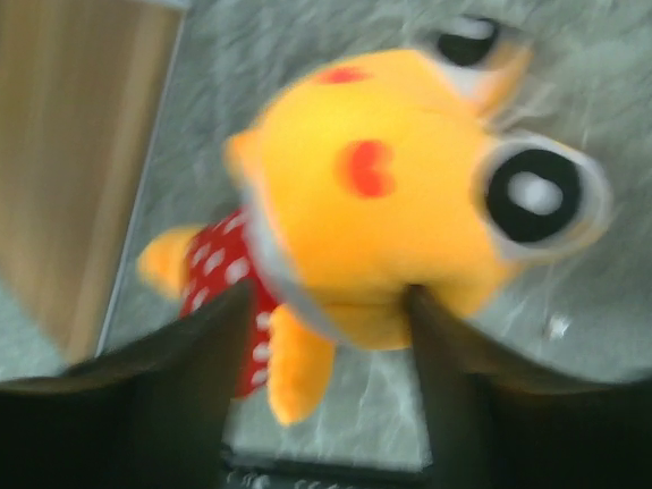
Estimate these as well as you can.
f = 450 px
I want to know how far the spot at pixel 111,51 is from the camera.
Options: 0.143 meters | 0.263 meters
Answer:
0.263 meters
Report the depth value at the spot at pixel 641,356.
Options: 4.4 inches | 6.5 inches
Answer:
6.5 inches
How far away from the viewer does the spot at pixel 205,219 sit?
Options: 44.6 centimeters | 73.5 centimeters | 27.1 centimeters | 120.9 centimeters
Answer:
27.1 centimeters
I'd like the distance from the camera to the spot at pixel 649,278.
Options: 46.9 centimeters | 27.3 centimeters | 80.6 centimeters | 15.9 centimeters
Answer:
15.9 centimeters
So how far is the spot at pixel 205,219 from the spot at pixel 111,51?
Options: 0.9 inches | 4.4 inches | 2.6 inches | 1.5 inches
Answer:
4.4 inches
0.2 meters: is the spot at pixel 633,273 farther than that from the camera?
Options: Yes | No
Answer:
No
